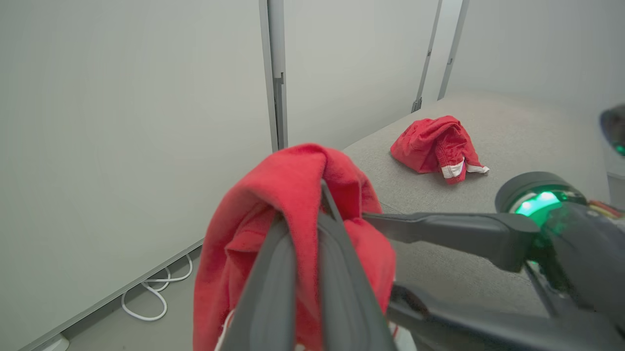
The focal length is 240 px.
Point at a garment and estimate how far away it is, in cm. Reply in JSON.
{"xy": [432, 147], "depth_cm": 46.2}
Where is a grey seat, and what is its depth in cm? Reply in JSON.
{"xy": [530, 138], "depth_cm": 61.6}
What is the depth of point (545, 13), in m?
0.907
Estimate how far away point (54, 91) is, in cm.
37.3
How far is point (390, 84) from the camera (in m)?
1.194
